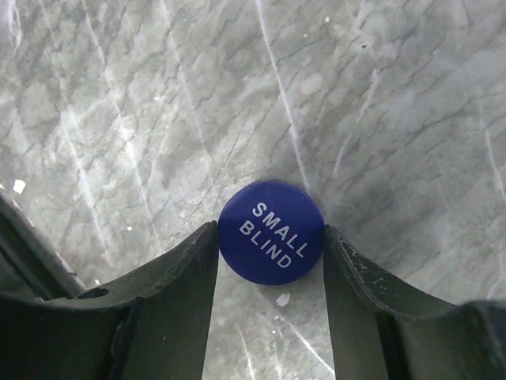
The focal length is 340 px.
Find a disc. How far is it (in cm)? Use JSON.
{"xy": [270, 231], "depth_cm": 14.9}
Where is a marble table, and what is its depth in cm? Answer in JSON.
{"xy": [442, 119], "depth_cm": 13.7}
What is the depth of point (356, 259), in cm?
10.2
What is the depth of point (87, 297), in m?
0.07
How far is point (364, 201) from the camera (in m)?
0.15
